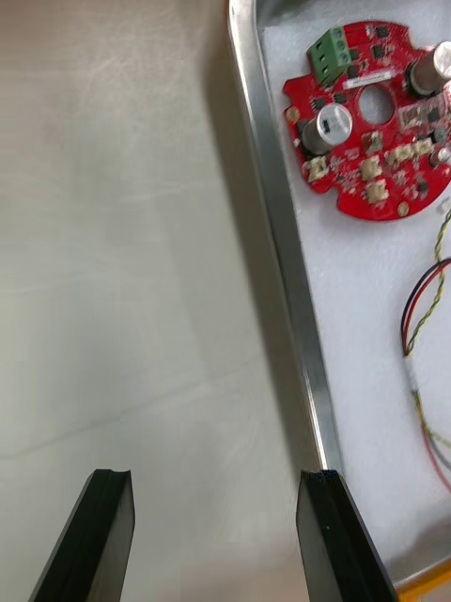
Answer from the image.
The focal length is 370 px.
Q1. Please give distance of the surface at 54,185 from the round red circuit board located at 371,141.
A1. around 0.138 meters

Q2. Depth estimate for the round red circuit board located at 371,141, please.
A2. around 0.165 meters

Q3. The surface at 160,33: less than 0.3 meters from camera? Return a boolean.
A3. true

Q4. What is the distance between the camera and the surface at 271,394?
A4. around 0.201 meters

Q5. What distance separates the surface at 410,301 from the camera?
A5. around 0.213 meters

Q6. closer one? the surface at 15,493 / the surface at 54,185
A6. the surface at 54,185

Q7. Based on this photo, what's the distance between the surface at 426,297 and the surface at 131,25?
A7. around 0.202 meters

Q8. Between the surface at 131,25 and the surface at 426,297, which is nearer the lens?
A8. the surface at 131,25

